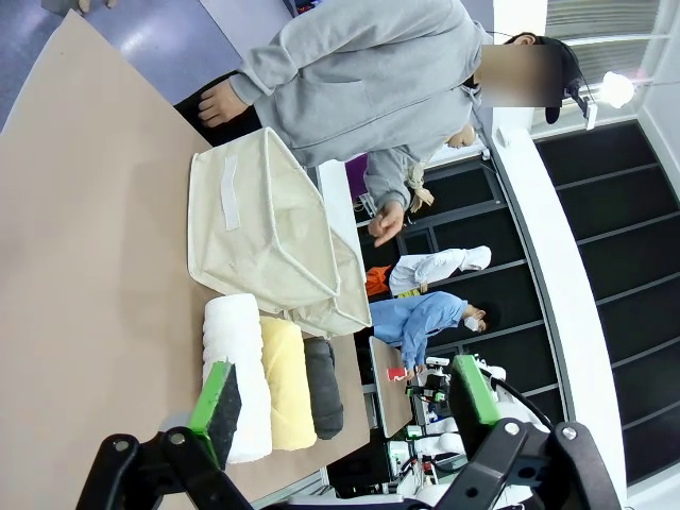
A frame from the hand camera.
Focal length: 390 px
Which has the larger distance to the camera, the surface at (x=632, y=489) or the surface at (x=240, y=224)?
surface at (x=632, y=489)
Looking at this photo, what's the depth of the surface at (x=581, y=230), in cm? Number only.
340
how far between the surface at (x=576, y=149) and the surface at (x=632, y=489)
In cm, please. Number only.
370
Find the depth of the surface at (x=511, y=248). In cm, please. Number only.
371
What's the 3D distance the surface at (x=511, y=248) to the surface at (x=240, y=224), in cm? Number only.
373
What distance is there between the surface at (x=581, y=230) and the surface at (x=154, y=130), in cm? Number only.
400
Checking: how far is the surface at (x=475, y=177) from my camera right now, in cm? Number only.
400
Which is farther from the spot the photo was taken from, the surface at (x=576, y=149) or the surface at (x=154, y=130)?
surface at (x=576, y=149)
